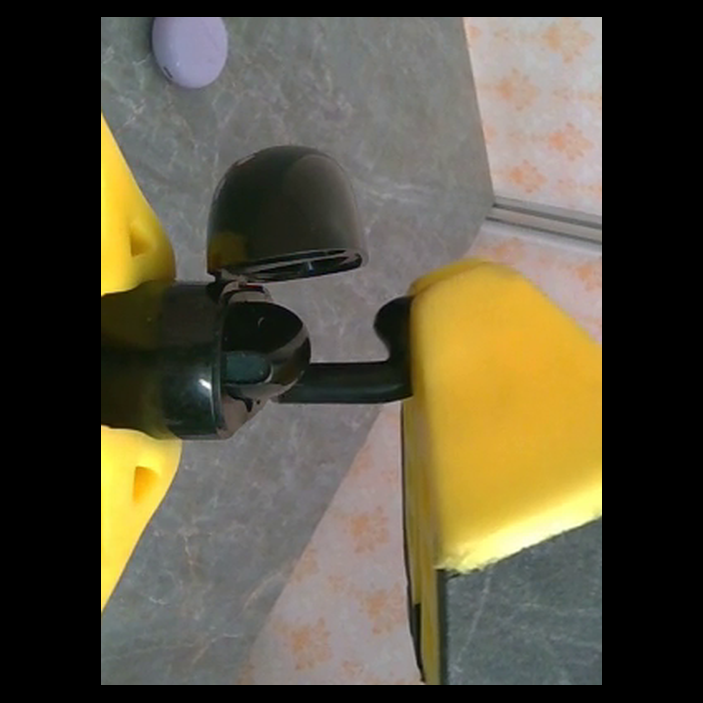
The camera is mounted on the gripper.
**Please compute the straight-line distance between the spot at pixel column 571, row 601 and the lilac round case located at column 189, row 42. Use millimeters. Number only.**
381

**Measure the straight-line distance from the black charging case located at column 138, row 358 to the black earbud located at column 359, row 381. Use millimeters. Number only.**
36

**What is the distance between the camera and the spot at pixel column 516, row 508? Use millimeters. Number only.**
74

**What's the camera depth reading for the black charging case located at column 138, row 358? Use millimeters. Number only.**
75

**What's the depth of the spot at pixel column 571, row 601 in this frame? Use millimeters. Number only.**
76

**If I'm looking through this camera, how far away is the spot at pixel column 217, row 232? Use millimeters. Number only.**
79

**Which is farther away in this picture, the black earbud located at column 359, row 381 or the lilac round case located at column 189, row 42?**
lilac round case

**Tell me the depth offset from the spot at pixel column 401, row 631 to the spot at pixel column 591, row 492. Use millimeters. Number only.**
-626

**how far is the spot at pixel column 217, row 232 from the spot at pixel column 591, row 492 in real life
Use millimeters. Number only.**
53

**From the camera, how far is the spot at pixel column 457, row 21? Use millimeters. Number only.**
661

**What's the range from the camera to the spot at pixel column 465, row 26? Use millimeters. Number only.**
710

